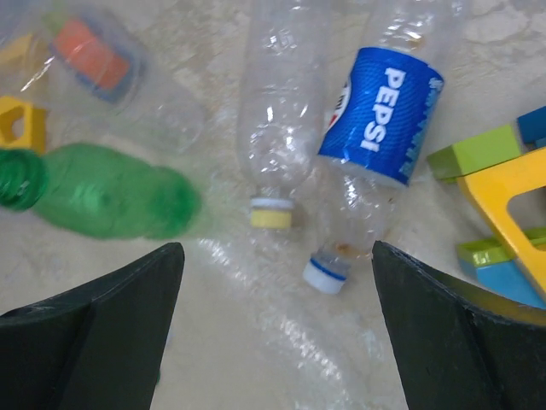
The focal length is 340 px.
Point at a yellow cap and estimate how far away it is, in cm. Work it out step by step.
Pixel: (264, 218)
Edges: (251, 219), (291, 219)
Span in the image = 291 − 251 = 40 px
Actual span ≈ 2.8 cm
Distance = focal length × actual span ÷ span in the image = 340 × 2.8 ÷ 40 = 23.8 cm
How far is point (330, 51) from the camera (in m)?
0.278
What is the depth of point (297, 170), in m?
0.234
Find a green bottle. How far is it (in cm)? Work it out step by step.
Pixel: (95, 191)
Edges: (82, 233), (110, 148)
Span in the image = √((110 − 82)² + (233 − 148)²) = 89 px
Actual span ≈ 5.2 cm
Distance = focal length × actual span ÷ span in the image = 340 × 5.2 ÷ 89 = 19.9 cm
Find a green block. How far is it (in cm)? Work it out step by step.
Pixel: (493, 147)
Edges: (469, 138), (480, 169)
Span in the image = √((480 − 469)² + (169 − 138)²) = 33 px
Actual span ≈ 1.8 cm
Distance = focal length × actual span ÷ span in the image = 340 × 1.8 ÷ 33 = 18.5 cm
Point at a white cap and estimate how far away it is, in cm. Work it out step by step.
Pixel: (325, 281)
Edges: (304, 268), (340, 289)
Span in the image = √((340 − 304)² + (289 − 268)²) = 42 px
Actual span ≈ 2.9 cm
Distance = focal length × actual span ÷ span in the image = 340 × 2.9 ÷ 42 = 23.5 cm
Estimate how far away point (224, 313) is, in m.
0.282
